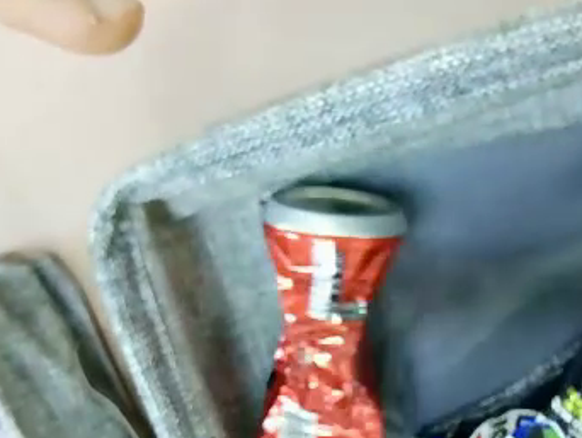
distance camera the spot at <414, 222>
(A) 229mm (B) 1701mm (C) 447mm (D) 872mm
A
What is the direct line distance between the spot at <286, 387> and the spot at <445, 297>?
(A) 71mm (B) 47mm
A
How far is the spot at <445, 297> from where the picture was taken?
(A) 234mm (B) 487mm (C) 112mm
A
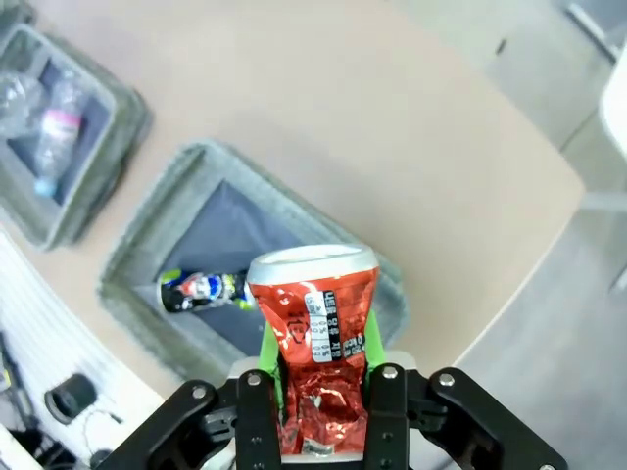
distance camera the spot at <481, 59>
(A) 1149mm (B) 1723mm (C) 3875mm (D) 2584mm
A
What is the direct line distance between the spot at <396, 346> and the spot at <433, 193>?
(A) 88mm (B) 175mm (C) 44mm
B
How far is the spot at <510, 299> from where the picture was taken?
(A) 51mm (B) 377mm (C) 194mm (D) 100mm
B
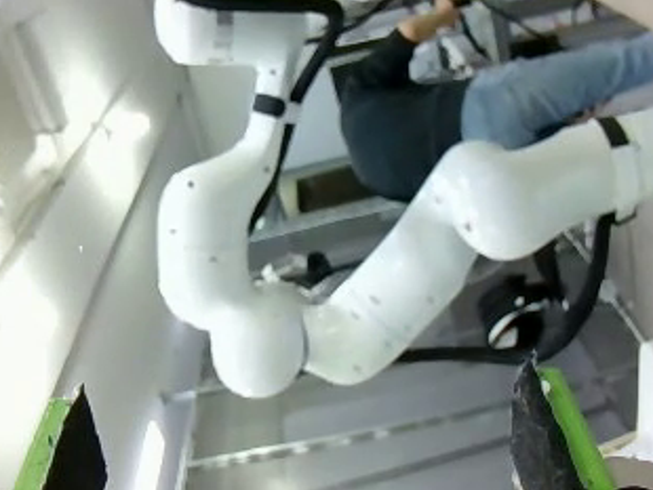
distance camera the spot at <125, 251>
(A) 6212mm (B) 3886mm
B
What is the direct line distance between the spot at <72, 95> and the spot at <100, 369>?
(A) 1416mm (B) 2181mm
A
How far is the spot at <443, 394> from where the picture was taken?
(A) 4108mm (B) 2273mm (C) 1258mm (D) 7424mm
A
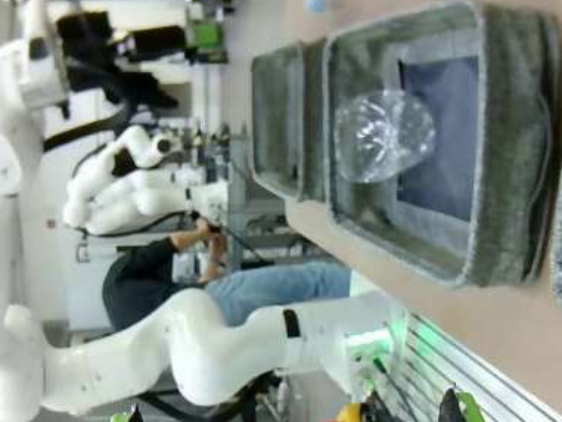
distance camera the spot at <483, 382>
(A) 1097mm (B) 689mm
B
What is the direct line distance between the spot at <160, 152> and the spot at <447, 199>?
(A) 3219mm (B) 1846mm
B
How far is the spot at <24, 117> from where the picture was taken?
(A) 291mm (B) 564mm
B
